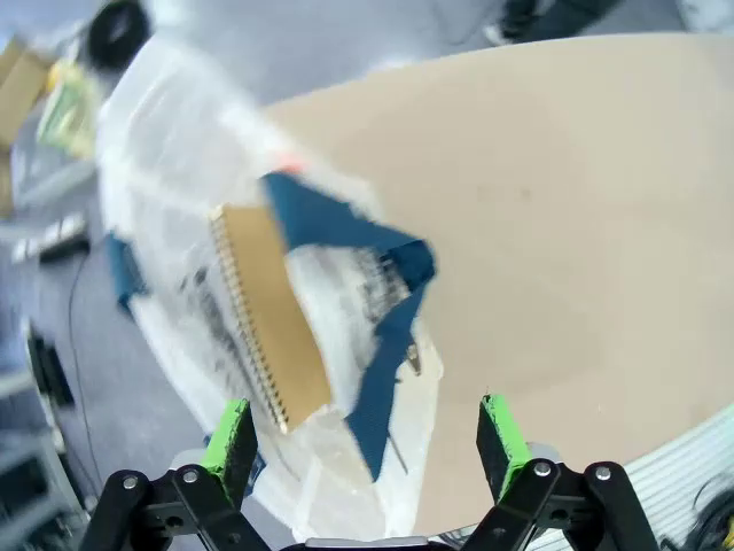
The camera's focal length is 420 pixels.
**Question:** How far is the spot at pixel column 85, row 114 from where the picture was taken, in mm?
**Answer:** 1198 mm

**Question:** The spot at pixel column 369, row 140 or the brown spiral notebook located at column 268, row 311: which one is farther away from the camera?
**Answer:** the spot at pixel column 369, row 140

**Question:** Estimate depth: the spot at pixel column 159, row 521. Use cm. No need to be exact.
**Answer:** 8 cm

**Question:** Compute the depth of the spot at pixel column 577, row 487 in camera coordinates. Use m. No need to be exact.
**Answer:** 0.09 m

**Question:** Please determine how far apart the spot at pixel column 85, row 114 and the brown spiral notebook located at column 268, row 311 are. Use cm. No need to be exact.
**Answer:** 141 cm

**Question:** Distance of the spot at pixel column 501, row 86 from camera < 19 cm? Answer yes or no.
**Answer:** no

